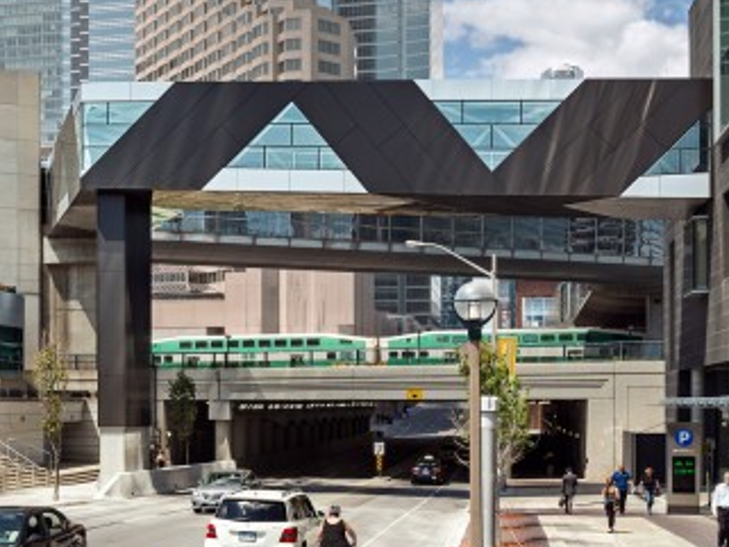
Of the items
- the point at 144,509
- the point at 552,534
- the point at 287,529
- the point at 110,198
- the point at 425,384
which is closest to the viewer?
the point at 287,529

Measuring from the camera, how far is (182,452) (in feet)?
248

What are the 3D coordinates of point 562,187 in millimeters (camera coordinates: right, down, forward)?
(7395, -3247, 53063)

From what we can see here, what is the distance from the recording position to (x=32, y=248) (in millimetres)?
78013

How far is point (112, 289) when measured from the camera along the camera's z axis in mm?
57651

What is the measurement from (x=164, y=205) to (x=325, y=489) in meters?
14.5

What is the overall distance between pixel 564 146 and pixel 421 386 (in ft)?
71.9

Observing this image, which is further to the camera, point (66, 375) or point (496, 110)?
point (66, 375)

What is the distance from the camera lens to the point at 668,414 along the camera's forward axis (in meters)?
63.4

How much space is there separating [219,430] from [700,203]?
33022mm

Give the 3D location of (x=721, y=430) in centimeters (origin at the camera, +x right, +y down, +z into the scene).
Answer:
(1299, 568, 5249)

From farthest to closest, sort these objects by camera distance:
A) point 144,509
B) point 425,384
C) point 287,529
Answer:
point 425,384 → point 144,509 → point 287,529

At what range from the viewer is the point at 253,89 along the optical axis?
5390 cm

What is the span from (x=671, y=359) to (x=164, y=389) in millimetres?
27185

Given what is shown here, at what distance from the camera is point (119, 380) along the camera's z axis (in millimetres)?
57513

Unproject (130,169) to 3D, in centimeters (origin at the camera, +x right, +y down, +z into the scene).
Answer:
(-922, -411, 5501)

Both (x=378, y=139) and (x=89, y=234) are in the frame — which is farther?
(x=89, y=234)

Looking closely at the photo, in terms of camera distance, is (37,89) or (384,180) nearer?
(384,180)

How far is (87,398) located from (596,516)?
120 ft

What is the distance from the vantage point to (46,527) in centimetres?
2380

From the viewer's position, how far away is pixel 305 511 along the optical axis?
2765 cm

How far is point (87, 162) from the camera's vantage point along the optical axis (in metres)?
55.3

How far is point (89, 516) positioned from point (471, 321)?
2592cm
